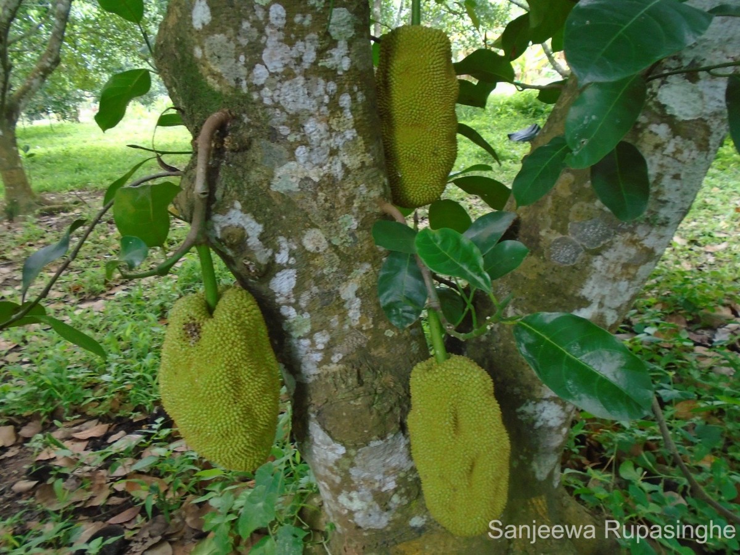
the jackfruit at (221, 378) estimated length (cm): 28.1
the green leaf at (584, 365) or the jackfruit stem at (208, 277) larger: green leaf
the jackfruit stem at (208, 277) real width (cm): 2.0
